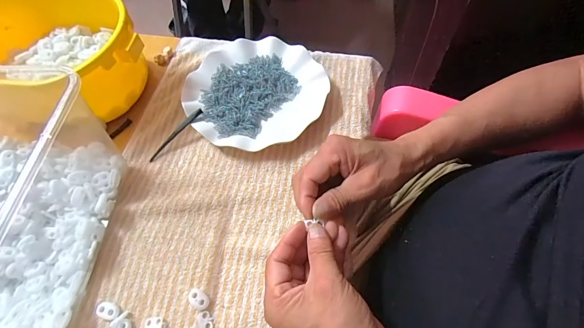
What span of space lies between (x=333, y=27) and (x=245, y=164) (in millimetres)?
1176

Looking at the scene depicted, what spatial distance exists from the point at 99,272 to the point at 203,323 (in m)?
0.129

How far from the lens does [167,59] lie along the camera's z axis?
481mm

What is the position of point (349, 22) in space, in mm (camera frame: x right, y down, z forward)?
(252, -617, 1372)

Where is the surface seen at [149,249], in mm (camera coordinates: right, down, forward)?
(-155, 93, 343)

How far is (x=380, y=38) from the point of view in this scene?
1428 mm

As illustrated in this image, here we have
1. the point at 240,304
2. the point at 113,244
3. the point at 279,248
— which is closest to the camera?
the point at 279,248

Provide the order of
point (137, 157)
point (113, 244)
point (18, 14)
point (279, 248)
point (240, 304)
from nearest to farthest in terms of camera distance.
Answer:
point (279, 248)
point (240, 304)
point (113, 244)
point (137, 157)
point (18, 14)

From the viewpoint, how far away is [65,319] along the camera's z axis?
293 millimetres

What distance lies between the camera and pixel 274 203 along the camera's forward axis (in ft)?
1.176

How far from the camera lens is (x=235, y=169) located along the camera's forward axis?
1.253ft

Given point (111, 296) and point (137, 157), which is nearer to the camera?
point (111, 296)

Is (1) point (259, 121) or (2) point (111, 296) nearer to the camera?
(2) point (111, 296)

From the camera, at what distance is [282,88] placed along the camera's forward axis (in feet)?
1.406

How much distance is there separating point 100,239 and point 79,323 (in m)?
0.080

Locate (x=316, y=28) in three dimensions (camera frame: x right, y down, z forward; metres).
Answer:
(0.102, -0.577, 1.336)

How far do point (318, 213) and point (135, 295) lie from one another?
0.205 meters

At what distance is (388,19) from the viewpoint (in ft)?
4.570

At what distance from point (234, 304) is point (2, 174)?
0.276m

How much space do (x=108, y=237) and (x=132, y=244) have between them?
29 millimetres

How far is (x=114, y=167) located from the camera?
0.357 meters

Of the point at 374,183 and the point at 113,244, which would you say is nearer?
the point at 374,183

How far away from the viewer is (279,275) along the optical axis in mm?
267
